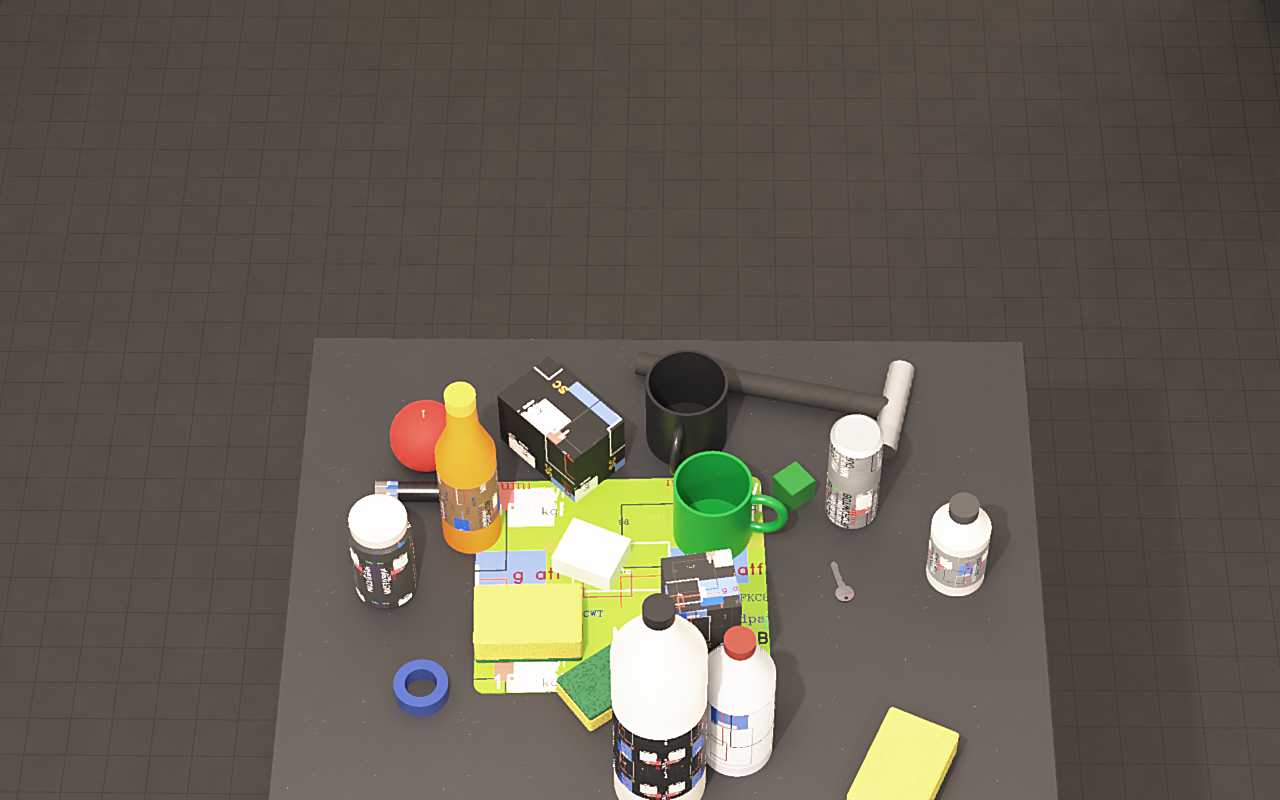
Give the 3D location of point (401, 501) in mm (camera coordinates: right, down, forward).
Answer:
(-245, 104, 3092)

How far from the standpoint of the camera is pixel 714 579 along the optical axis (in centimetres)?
281.3

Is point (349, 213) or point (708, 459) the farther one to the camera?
point (349, 213)

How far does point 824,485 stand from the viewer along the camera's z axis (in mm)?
3108

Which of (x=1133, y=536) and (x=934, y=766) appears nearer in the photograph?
(x=934, y=766)

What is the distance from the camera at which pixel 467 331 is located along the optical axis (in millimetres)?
4281

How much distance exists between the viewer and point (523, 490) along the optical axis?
3.105m

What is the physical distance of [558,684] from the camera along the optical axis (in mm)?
2944

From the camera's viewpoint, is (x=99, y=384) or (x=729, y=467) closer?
(x=729, y=467)

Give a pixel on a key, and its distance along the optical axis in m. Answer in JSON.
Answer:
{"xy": [841, 588], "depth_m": 3.030}

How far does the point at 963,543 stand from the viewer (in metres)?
2.958

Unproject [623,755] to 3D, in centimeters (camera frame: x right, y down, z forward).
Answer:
(-1.5, 33.1, 280.8)

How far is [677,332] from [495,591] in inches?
52.63

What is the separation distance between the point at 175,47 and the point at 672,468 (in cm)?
182.6

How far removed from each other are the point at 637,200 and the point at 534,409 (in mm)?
1390

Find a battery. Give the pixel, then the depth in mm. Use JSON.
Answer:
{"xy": [409, 490], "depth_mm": 3085}

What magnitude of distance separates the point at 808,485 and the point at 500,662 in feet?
1.202

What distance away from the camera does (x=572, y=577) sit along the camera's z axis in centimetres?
303.9

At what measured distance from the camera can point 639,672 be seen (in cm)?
268.6
